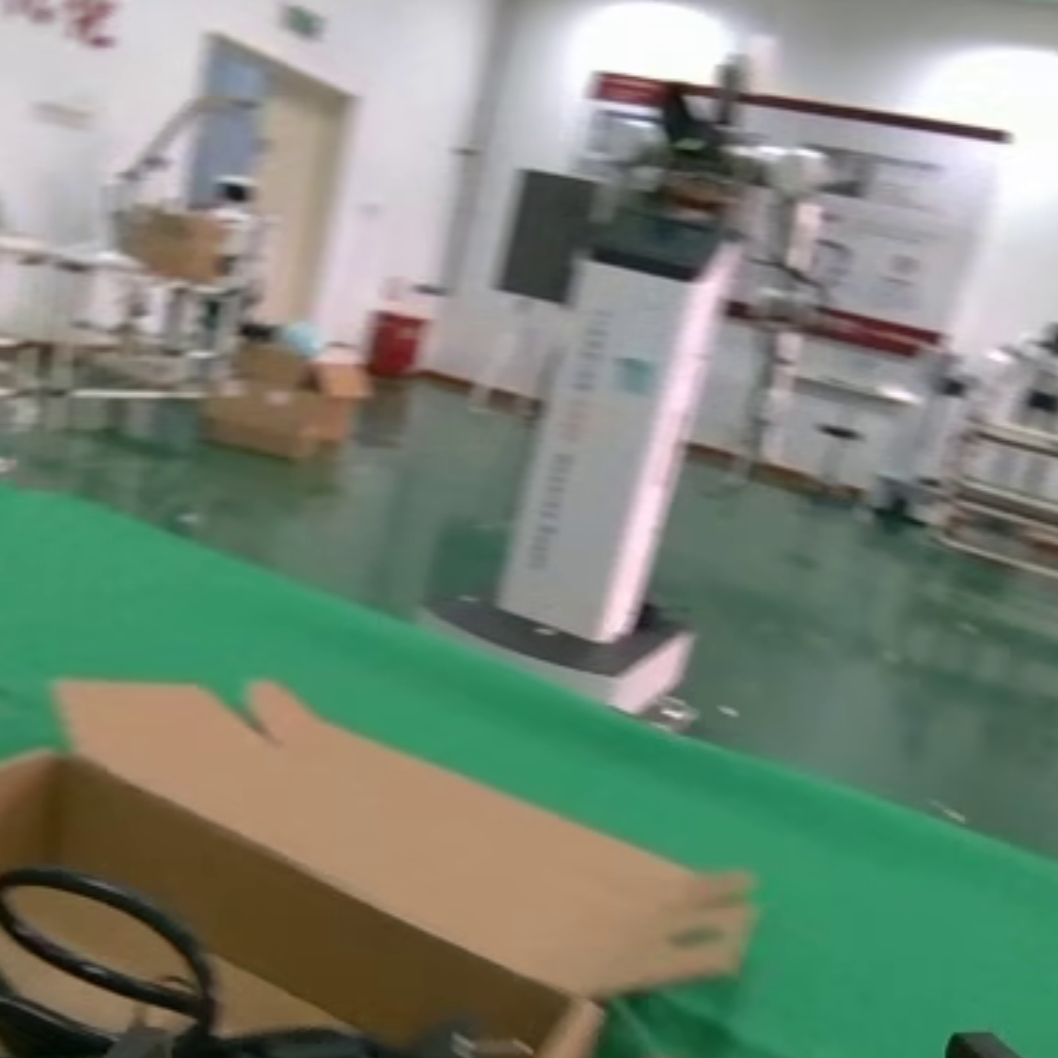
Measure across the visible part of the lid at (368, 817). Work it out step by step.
True size: about 31.4 cm
Opposite edges: (58, 692), (736, 966)
Size in pixels = sqrt((736 - 58)^2 + (966 - 692)^2) = 731 px
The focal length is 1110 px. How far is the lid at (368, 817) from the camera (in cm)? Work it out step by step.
Distance from the camera = focal length * true size / size in pixels = 1110 * 31.4 / 731 = 47.7 cm
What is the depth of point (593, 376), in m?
2.456
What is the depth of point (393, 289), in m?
7.057
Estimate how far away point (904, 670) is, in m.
3.862
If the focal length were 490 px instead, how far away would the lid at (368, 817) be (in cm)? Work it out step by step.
Distance from the camera = focal length * true size / size in pixels = 490 * 31.4 / 731 = 21.0 cm
